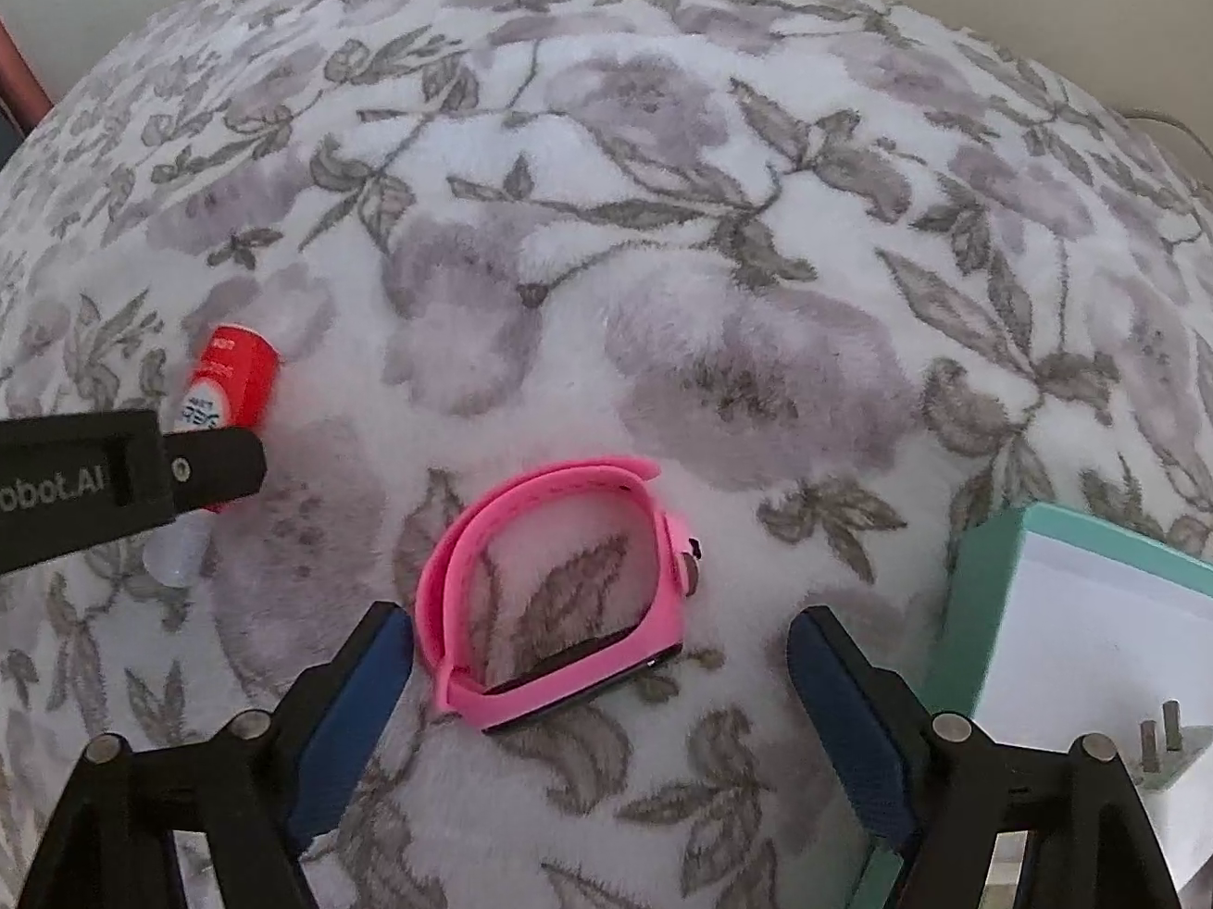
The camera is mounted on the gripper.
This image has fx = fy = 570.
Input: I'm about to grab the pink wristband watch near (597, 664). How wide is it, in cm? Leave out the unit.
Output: 6.2
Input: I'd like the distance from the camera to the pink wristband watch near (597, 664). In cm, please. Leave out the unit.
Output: 10.4
